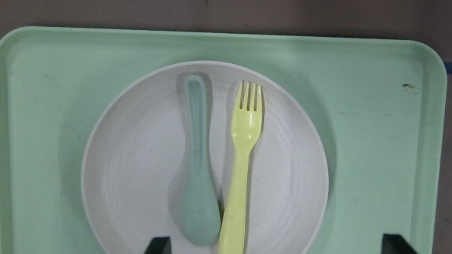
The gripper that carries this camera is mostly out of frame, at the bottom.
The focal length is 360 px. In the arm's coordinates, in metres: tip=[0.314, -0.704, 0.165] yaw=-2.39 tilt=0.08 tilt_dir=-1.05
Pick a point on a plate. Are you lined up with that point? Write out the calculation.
Plate: pixel (134, 164)
Spot straight below the gripper: (260, 178)
Gap right in the image ≈ -0.109 m
Gap up in the image ≈ 0.015 m
Image right, in the arm's axes = (cos(yaw), sin(yaw)) = (cos(-2.39), sin(-2.39)) = (-0.731, -0.683)
Image up, in the arm's axes = (-sin(yaw), cos(yaw)) = (0.683, -0.731)
Move = gap right × image right + gap up × image up = -0.109 × (-0.731, -0.683) + 0.015 × (0.683, -0.731) = (0.090, 0.063) m
New position = tip + move = (0.314, -0.704) + (0.090, 0.063) = (0.404, -0.641) m
Length of the move = √(0.090² + 0.063²) = 0.110 m
Lined up (within 0.02 m)? 0.110 ≥ 0.02, so no
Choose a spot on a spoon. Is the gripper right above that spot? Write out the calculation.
Spoon: pixel (199, 214)
Spot straight below the gripper: (260, 178)
Gap right in the image ≈ -0.055 m
Gap up in the image ≈ -0.031 m
Image right, in the arm's axes = (cos(yaw), sin(yaw)) = (cos(-2.39), sin(-2.39)) = (-0.731, -0.683)
Image up, in the arm's axes = (-sin(yaw), cos(yaw)) = (0.683, -0.731)
Move = gap right × image right + gap up × image up = -0.055 × (-0.731, -0.683) + (-0.031) × (0.683, -0.731) = (0.019, 0.060) m
New position = tip + move = (0.314, -0.704) + (0.019, 0.060) = (0.333, -0.644) m
Length of the move = √(0.019² + 0.060²) = 0.063 m
Lined up (within 0.02 m)? 0.063 ≥ 0.02, so no
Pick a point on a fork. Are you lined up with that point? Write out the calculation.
Fork: pixel (247, 120)
Spot straight below the gripper: (260, 178)
Gap right in the image ≈ -0.010 m
Gap up in the image ≈ 0.051 m
Image right, in the arm's axes = (cos(yaw), sin(yaw)) = (cos(-2.39), sin(-2.39)) = (-0.731, -0.683)
Image up, in the arm's axes = (-sin(yaw), cos(yaw)) = (0.683, -0.731)
Move = gap right × image right + gap up × image up = -0.010 × (-0.731, -0.683) + 0.051 × (0.683, -0.731) = (0.042, -0.030) m
New position = tip + move = (0.314, -0.704) + (0.042, -0.030) = (0.356, -0.734) m
Length of the move = √(0.042² + (-0.030)²) = 0.052 m
Lined up (within 0.02 m)? 0.052 ≥ 0.02, so no
